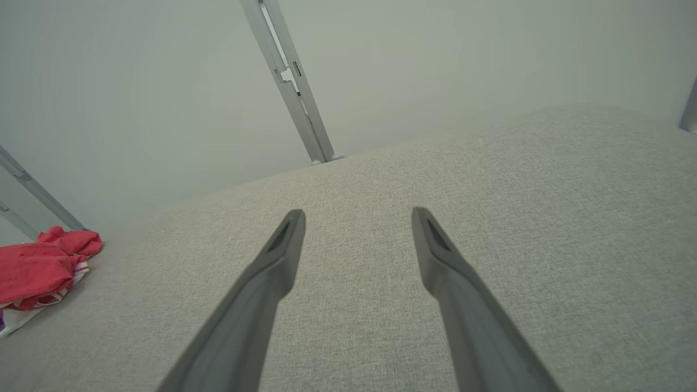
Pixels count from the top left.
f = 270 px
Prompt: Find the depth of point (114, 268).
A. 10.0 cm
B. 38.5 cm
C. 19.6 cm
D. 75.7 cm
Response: B

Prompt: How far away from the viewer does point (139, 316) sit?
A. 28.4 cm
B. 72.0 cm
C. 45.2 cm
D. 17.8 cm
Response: A

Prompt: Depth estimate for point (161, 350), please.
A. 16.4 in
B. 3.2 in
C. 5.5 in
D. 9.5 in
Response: D

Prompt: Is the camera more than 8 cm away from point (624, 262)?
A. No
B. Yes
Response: B

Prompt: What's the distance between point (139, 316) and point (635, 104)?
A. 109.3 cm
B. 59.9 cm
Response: A

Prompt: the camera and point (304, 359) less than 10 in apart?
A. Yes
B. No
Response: A

